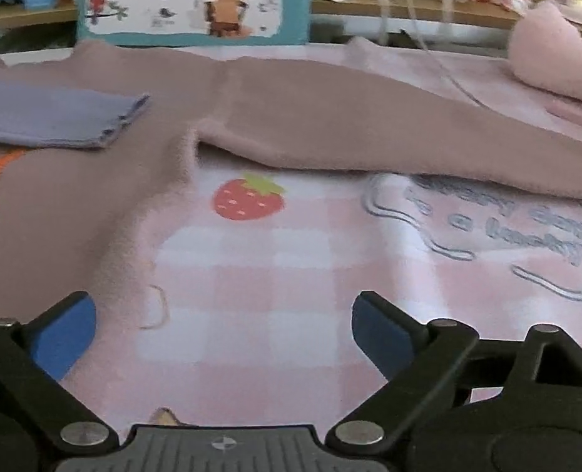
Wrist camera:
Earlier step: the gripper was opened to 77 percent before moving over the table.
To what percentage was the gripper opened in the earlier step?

The gripper was opened to 77 percent.

Depth of the pink checked tablecloth at 362,271 from the viewer in inches? Return JSON.

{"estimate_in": 8.2}

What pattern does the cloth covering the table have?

It has a pale pink and white checked pattern with printed pictures and lettering.

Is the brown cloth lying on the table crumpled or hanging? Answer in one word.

Crumpled

how far between the spot at 487,8 and the spot at 412,139
(in inches) Return JSON.

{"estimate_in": 12.4}

Give me the direct distance from the spot at 62,220 to the pink checked tablecloth at 362,271. (in inches) Return JSON.

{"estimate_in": 5.8}

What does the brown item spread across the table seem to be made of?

It seems to be made of soft fabric.

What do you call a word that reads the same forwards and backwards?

A palindrome

